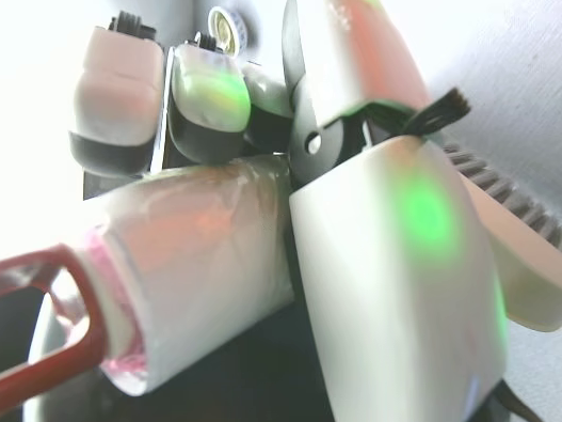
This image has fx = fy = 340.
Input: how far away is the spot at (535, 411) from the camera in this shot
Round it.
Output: 25cm.
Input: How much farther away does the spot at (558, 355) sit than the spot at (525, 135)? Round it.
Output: 3cm.
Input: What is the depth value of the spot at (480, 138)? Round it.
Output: 20cm.
